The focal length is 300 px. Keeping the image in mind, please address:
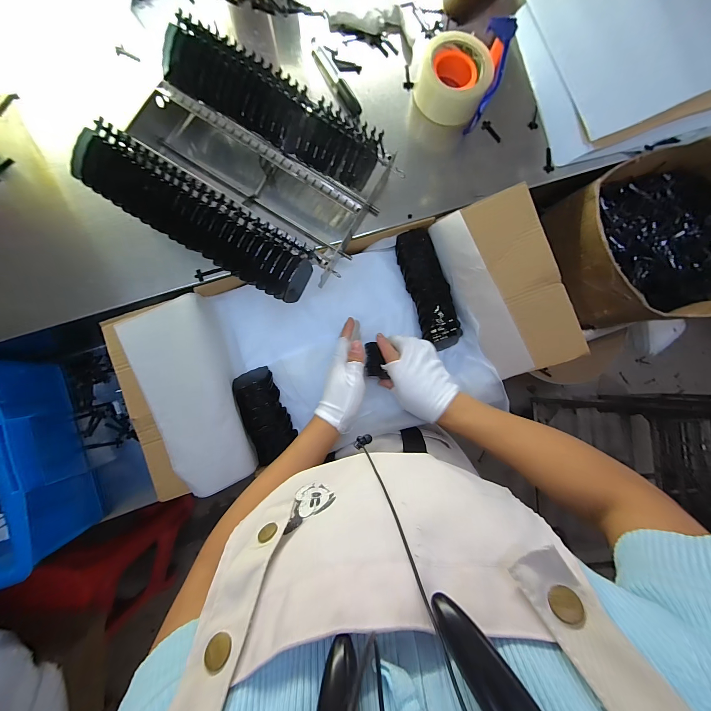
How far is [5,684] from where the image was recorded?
54.2 centimetres

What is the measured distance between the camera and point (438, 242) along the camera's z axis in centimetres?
48.2

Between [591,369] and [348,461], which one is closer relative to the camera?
[348,461]

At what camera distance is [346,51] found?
48.6 cm

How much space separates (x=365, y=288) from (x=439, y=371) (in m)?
0.187

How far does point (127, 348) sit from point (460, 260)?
50.0cm

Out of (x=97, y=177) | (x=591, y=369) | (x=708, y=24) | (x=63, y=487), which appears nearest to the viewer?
(x=97, y=177)

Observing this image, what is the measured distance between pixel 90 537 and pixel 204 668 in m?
1.004

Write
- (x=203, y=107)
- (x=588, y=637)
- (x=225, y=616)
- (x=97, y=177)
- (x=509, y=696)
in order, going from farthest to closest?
(x=203, y=107)
(x=97, y=177)
(x=225, y=616)
(x=588, y=637)
(x=509, y=696)

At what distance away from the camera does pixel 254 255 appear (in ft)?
1.149

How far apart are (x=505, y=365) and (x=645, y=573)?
0.962 feet

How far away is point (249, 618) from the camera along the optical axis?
17.7cm

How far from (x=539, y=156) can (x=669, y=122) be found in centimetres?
23.6

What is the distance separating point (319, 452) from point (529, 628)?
0.257 metres

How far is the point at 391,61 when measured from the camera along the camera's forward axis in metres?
0.496

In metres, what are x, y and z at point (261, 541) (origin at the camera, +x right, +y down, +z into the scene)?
(-0.070, 0.138, 0.224)

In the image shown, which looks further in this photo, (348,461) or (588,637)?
(348,461)

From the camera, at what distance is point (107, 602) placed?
2.627 ft

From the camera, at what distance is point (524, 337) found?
0.456 meters

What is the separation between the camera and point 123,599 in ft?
2.985

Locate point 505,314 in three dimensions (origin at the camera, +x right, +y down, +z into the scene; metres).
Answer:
(0.223, -0.061, 0.444)

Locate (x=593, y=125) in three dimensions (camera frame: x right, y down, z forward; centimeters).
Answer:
(38.5, -37.3, 48.6)

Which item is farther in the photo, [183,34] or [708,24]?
[708,24]
